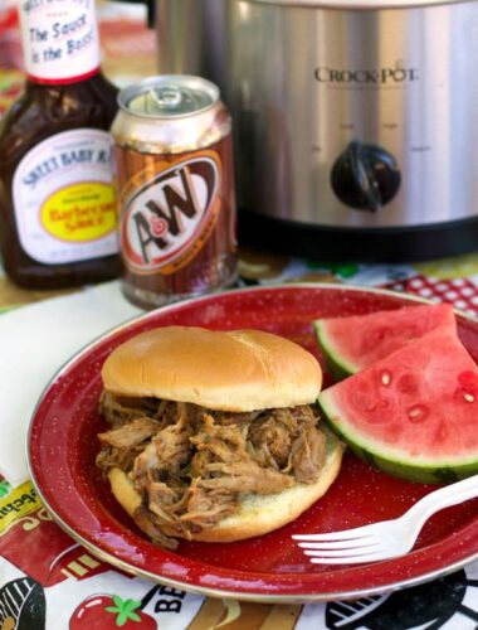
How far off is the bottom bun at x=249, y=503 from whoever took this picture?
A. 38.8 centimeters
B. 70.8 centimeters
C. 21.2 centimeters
B
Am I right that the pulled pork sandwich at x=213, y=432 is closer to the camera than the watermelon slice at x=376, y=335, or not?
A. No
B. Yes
B
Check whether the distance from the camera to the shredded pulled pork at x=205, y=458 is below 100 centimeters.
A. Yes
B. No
A
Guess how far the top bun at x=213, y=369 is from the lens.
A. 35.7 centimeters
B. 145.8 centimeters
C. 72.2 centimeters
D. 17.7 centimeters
C
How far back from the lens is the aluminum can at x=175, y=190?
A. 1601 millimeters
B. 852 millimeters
B
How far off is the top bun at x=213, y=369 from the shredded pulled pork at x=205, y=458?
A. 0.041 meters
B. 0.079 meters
A
